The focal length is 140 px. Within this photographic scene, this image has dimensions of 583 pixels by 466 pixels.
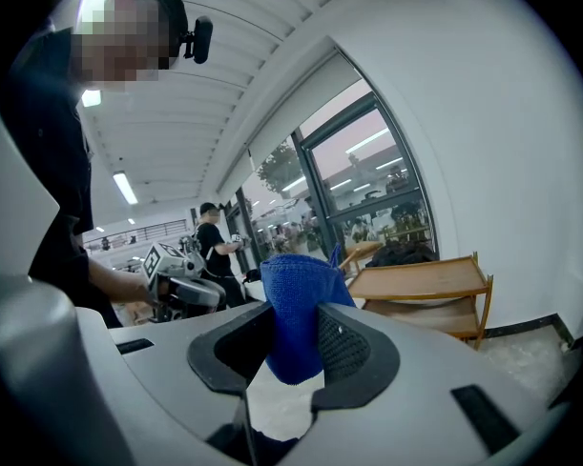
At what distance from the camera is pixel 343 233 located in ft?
4.713

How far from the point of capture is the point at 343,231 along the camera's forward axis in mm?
1423

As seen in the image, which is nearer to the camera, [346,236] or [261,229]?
[346,236]

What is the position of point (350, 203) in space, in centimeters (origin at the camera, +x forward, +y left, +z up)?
(122.0, -53.0, 26.6)

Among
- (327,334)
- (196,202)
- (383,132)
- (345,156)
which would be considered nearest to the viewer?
(327,334)

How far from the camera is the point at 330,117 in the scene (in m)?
1.090

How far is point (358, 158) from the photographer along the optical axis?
3.517ft

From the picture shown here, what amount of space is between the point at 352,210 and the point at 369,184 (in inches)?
10.28

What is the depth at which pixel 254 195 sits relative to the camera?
2.281 metres

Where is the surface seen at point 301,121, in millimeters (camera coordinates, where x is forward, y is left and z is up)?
(1229, -92, 1121)

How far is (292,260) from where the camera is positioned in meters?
0.104

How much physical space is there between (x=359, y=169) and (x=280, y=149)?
3.348ft

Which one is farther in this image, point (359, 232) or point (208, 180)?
point (208, 180)

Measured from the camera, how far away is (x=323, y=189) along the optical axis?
137.0 cm

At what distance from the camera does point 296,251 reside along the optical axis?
1946 millimetres

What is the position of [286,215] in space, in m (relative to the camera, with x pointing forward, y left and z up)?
(1.892, 0.063, 0.228)

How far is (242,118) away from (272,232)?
165.8 centimetres

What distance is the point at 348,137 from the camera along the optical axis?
107.1 centimetres

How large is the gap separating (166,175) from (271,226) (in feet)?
7.935

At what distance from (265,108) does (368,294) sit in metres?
2.083

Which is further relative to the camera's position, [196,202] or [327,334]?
[196,202]

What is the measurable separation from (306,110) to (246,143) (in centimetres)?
113.4

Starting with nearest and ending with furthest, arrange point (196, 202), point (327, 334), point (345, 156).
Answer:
point (327, 334) < point (345, 156) < point (196, 202)
